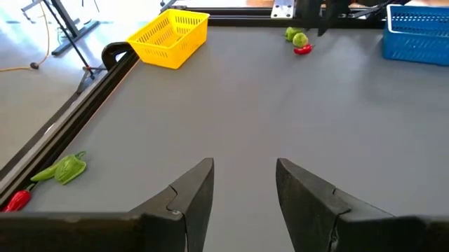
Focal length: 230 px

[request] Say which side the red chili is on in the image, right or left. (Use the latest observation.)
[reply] left
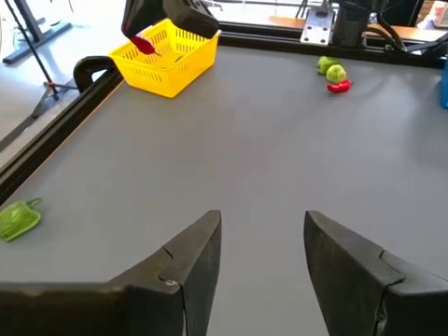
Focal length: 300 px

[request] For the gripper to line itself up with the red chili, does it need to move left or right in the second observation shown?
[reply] right
